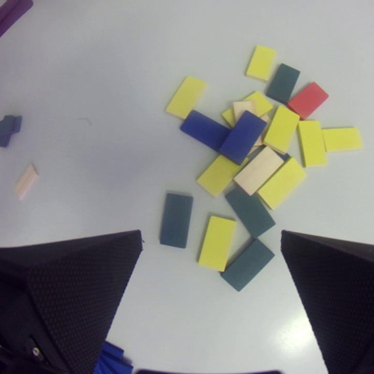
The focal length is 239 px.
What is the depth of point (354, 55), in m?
0.21
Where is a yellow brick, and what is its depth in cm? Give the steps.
Location: (216, 243)
Edge pixels: (204, 240), (230, 247)
Size in pixels = sqrt((230 - 204)^2 + (247 - 240)^2) = 27 px
Real size: about 2.1 cm
Depth = focal length * real size / size in pixels = 239 * 2.1 / 27 = 18.6 cm
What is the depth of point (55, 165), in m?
0.21
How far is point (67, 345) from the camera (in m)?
0.05
